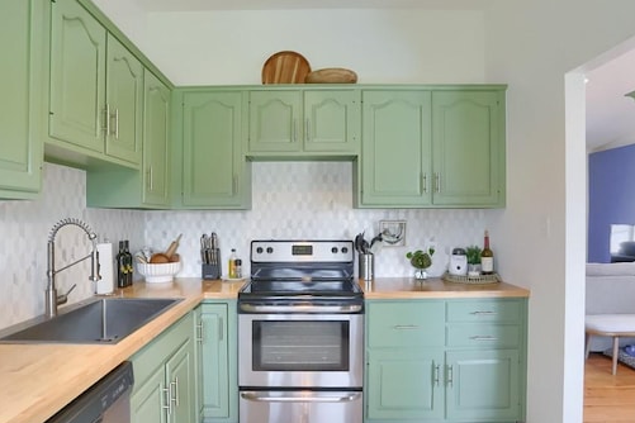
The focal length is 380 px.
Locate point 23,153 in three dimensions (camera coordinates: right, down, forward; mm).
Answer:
(-928, -181, 1206)

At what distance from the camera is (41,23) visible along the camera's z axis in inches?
50.8

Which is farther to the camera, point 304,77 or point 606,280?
point 606,280

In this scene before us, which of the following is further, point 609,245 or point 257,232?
point 609,245

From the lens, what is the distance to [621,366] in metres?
3.31

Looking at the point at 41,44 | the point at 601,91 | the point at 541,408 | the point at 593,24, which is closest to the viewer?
the point at 41,44

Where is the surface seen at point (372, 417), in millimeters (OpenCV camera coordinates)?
(340, 1283, 2315)

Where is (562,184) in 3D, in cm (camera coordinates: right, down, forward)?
(131, -14, 201)

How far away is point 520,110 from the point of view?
2.44 m

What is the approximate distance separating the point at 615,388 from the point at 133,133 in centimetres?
388

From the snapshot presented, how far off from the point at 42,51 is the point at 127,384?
46.3 inches

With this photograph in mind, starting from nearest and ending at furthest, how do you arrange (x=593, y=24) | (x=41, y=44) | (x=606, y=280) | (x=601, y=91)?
(x=41, y=44), (x=593, y=24), (x=606, y=280), (x=601, y=91)

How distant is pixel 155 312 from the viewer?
6.53ft

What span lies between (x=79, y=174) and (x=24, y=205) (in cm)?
48

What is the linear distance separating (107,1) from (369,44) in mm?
1790

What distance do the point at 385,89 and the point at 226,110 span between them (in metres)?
1.11

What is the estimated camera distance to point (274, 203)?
2.93 metres

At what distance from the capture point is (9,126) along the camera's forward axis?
114 centimetres

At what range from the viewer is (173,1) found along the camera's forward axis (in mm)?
2738

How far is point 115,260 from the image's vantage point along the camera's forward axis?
2.45 meters

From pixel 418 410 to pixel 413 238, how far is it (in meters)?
1.20

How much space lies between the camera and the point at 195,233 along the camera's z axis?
9.60ft

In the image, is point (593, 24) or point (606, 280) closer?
point (593, 24)
